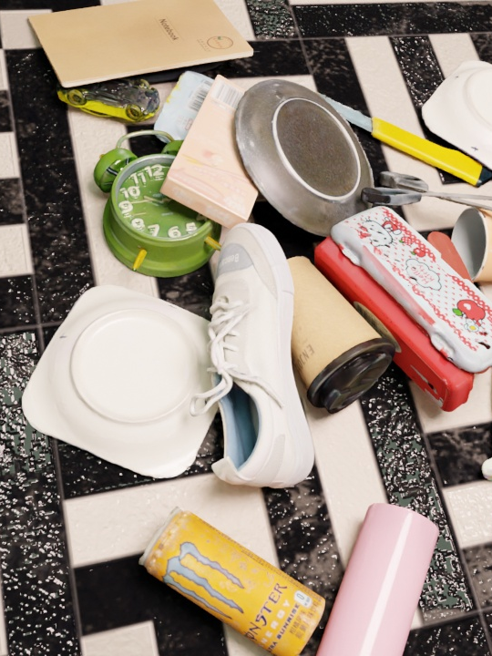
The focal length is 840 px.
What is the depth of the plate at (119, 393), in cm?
74.8
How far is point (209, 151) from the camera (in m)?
0.801
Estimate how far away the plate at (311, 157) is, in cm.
84.3
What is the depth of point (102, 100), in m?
0.857
